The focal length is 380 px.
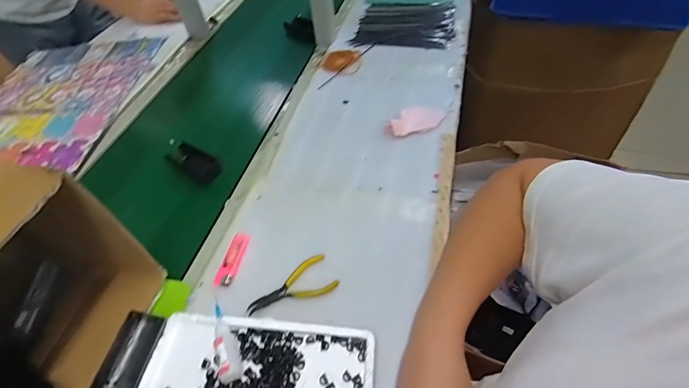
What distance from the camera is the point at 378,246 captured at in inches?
23.20

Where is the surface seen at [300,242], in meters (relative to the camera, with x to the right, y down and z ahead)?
(-0.069, 0.076, 0.593)

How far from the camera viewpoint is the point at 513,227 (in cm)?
36.6

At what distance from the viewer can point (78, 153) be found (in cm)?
71.2

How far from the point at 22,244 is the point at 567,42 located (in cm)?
127.0

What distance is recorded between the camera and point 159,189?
32.82 inches

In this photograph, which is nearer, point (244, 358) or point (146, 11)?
point (244, 358)

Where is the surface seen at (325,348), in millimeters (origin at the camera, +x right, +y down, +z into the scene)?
(-22, 175, 430)

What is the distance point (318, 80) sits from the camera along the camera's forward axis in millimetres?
790

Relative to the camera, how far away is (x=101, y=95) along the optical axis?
0.826 m

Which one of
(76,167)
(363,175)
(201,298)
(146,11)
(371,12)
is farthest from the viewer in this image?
(146,11)

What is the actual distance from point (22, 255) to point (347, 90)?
569 mm

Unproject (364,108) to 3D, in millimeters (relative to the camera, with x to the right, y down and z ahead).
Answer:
(37, -158, 703)

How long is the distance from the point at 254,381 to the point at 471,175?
848 millimetres

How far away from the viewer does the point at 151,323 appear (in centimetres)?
46.1

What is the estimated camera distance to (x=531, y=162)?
396 millimetres

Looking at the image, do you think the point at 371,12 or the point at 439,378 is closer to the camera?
the point at 439,378

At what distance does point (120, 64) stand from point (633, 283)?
3.380 ft

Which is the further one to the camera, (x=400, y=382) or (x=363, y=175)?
(x=363, y=175)

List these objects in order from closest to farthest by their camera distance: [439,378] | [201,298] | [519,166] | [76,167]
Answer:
1. [439,378]
2. [519,166]
3. [201,298]
4. [76,167]

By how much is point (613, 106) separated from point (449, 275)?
1.307 metres

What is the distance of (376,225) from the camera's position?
1.907ft

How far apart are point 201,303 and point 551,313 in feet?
1.316
